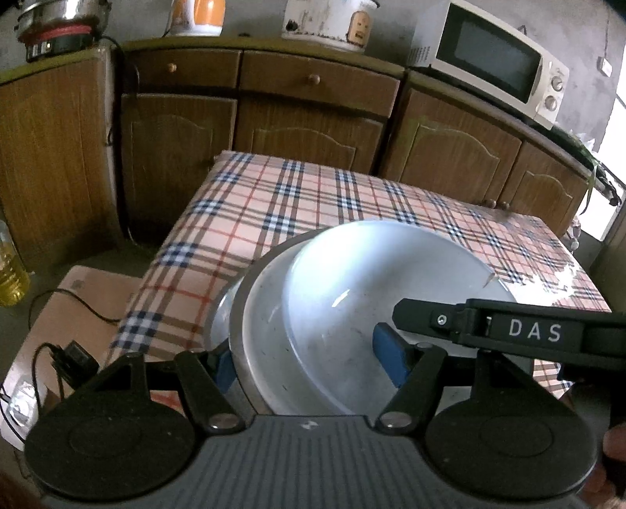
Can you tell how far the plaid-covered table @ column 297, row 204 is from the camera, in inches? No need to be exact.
Around 17 in.
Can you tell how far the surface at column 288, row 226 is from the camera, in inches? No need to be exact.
Around 15 in.
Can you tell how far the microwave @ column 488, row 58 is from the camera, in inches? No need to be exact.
Around 21 in.
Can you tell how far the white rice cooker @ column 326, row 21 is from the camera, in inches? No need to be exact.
Around 23 in.
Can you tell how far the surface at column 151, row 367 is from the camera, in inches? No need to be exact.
Around 3 in.
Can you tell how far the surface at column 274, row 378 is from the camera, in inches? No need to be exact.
Around 4 in.
